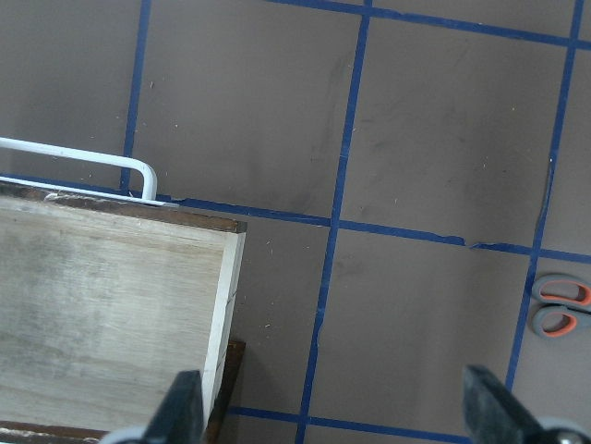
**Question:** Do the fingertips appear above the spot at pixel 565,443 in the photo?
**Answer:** yes

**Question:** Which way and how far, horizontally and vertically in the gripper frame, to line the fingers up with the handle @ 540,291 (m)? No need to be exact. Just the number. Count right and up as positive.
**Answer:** (0.27, -0.06)

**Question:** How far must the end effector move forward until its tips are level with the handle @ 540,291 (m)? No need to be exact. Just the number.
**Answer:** 0.34

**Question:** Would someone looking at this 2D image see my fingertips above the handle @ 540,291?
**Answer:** no

